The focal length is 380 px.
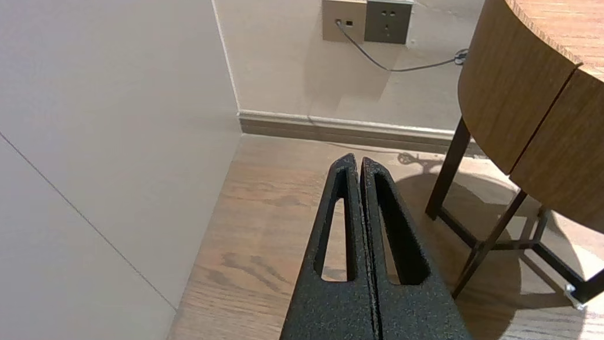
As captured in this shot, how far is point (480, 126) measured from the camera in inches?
16.28

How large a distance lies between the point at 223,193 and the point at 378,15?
49.2cm

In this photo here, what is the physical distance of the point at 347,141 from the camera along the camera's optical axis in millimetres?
944

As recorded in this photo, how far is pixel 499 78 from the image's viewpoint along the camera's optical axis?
14.48 inches

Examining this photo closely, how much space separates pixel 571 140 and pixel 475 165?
0.617 m

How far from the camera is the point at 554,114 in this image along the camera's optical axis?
1.060ft

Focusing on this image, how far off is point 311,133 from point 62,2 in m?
0.604

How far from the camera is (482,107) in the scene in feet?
1.325

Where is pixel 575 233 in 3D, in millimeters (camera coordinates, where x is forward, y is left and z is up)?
(758, -578, -135)

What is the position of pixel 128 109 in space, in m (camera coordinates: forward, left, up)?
(0.535, 0.235, 0.082)

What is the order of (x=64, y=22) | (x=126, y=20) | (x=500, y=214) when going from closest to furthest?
(x=64, y=22) < (x=126, y=20) < (x=500, y=214)

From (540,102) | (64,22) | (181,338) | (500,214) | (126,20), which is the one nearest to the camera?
(540,102)

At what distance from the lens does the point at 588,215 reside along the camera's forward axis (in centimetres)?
35.2

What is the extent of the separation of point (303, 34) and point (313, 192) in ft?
1.110

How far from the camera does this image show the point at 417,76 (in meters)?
0.782

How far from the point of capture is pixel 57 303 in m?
0.437

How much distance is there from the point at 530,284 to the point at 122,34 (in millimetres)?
813

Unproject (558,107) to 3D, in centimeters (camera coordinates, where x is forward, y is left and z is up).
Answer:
(31.6, -22.4, 5.5)

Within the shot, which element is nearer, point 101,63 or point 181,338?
point 101,63

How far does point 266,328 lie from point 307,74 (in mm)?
518

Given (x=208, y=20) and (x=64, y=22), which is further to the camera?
(x=208, y=20)

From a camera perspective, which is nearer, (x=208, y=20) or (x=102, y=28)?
(x=102, y=28)

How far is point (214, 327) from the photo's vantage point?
2.209 feet
